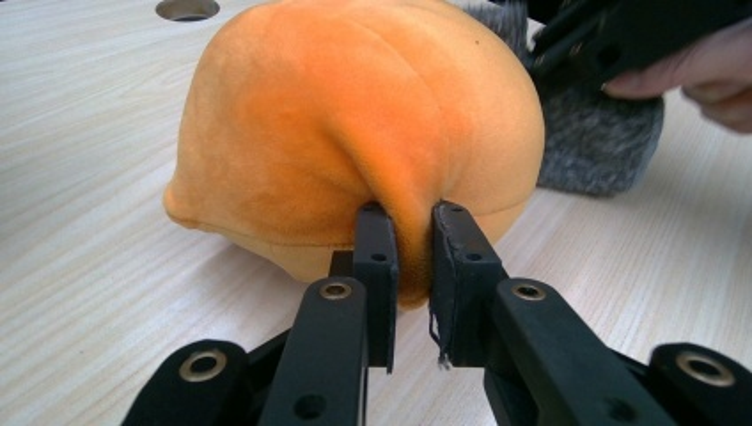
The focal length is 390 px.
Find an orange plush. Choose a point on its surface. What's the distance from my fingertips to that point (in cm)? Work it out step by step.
Where the fingertips would meet: at (408, 238), depth ≈ 11.4 cm
Orange plush: at (355, 116), depth ≈ 9.0 cm
Forward = object depth - fingertip depth = 9.0 - 11.4 = -2.4 cm
Right of the fingertips ≈ -1.4 cm
Down from the fingertips ≈ -3.0 cm
Straight-line distance = sqrt(forward^2 + right^2 + down^2) = sqrt((-2.4)^2 + (-1.4)^2 + (-3.0)^2) = 4.1 cm
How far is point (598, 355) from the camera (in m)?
0.055
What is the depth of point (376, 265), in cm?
7.7
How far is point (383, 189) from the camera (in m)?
0.092
